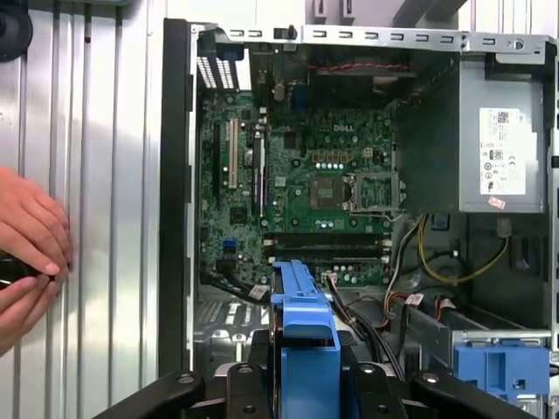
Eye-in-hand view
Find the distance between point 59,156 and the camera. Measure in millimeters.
Maybe 446 millimetres.
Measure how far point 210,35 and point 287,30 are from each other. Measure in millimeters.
Approximately 65 millimetres.
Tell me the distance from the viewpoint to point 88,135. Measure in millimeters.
It's roughly 449 millimetres from the lens.
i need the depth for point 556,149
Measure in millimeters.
It's 301 millimetres away.
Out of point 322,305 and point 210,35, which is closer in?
The nearer one is point 322,305.
